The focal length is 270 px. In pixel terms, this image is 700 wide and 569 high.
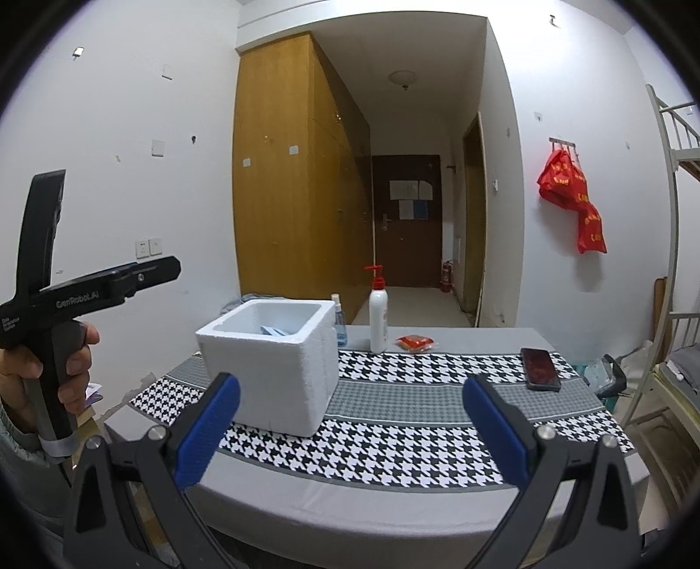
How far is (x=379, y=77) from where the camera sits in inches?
79.81

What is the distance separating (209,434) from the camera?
0.078 metres

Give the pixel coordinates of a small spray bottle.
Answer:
(339,326)

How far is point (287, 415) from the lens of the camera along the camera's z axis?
1.143 ft

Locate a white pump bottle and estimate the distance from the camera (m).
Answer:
(377,321), 0.591 m

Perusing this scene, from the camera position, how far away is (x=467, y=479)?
25.8 centimetres

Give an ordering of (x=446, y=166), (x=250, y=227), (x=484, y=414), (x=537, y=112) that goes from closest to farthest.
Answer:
(x=484, y=414), (x=537, y=112), (x=250, y=227), (x=446, y=166)

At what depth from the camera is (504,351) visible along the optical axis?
568 millimetres

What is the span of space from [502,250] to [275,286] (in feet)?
5.244

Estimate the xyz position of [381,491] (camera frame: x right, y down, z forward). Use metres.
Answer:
(0.037, 0.234, 0.262)

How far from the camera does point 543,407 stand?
356 millimetres

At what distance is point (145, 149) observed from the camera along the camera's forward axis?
0.884 metres

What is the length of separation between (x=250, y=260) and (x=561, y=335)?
2162 millimetres

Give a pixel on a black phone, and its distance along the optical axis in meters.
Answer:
[540,368], 0.453 meters

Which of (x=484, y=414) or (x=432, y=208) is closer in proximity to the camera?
(x=484, y=414)

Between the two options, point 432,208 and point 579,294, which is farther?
point 432,208

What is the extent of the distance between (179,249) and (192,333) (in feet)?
1.629

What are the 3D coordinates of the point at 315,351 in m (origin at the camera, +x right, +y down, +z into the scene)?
(-0.047, 0.073, 0.362)

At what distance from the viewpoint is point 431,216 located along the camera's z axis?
3.756 m

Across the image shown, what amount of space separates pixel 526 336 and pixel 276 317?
2.114ft
